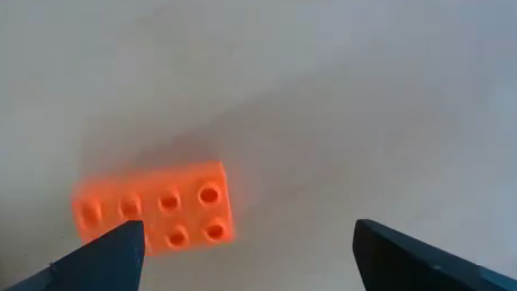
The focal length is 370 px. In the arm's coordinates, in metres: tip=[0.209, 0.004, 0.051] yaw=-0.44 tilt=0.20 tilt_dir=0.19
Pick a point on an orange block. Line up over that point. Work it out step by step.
Orange block: pixel (156, 207)
Going straight down, the gripper lands at: (218, 198)
Gap right in the image ≈ -0.025 m
Gap up in the image ≈ -0.004 m
Image right, in the arm's axes = (cos(yaw), sin(yaw)) = (cos(-0.44), sin(-0.44)) = (0.905, -0.426)
Image up, in the arm's axes = (-sin(yaw), cos(yaw)) = (0.426, 0.905)
Move = gap right × image right + gap up × image up = -0.025 × (0.905, -0.426) + (-0.004) × (0.426, 0.905) = (-0.024, 0.007) m
Target = tip + move = (0.209, 0.004) + (-0.024, 0.007) = (0.185, 0.011) m
Length of the move = √((-0.024)² + 0.007²) = 0.025 m
Lined up already (within 0.02 m)? 0.025 ≥ 0.02, so no
